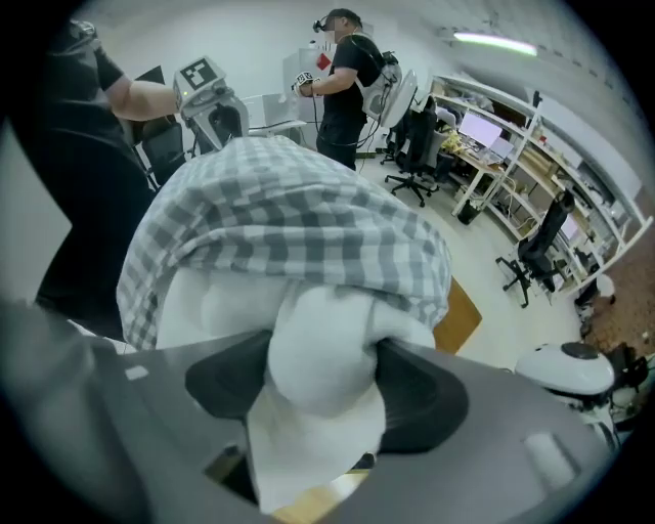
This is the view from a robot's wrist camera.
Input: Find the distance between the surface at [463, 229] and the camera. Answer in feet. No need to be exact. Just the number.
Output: 5
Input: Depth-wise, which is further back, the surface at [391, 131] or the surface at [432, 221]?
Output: surface at [391, 131]
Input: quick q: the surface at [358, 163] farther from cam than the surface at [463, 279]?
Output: yes
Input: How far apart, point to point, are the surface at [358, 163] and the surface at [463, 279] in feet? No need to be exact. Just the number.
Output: 8
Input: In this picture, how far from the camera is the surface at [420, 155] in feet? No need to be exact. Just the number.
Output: 4
